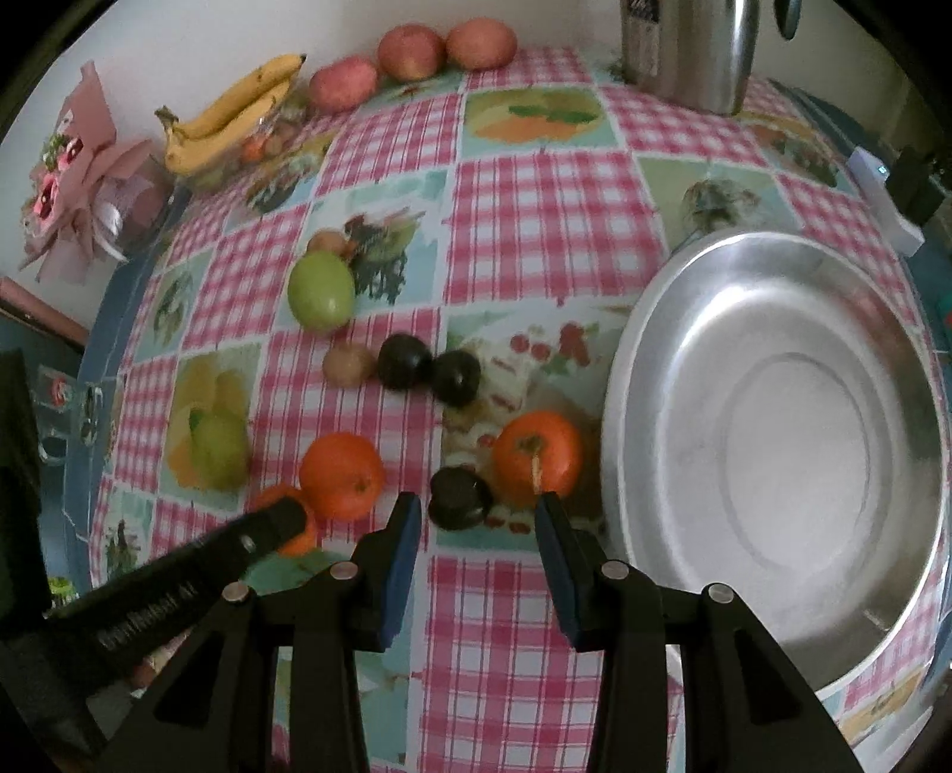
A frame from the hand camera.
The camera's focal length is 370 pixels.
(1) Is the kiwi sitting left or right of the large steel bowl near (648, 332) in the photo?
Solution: left
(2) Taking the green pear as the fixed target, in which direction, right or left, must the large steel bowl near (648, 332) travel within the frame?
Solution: left
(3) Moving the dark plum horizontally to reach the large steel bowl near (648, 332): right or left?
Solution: right
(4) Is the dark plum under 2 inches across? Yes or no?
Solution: Yes.
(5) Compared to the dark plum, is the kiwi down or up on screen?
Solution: up
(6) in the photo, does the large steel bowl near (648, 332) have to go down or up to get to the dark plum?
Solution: down
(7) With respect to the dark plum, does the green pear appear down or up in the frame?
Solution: up
